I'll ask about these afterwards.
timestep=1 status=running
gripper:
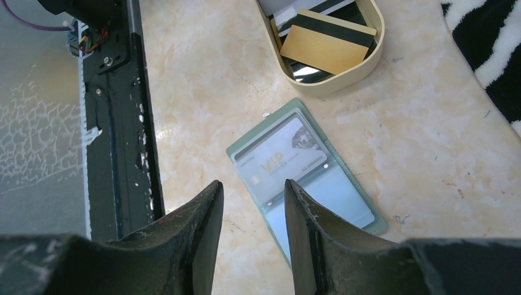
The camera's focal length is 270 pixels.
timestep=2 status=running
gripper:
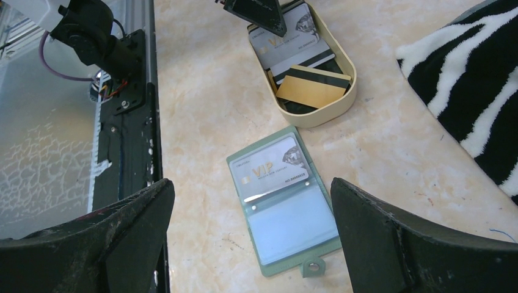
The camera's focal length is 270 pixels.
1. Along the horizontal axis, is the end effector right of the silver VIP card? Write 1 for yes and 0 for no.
0
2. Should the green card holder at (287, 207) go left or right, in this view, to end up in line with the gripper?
left
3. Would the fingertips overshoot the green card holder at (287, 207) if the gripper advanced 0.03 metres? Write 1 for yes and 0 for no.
0
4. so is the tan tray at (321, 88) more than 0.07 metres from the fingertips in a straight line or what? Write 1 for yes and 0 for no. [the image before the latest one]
1
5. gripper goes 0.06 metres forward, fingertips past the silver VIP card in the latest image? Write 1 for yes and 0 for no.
0
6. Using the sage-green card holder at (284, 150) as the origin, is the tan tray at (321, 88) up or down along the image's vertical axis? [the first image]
up
